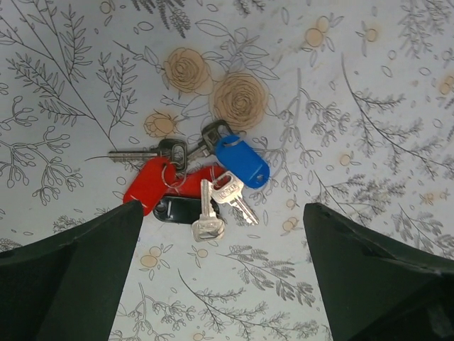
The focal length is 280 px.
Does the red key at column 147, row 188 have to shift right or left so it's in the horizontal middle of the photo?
right
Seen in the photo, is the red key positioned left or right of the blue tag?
left
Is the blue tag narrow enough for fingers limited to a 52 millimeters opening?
yep
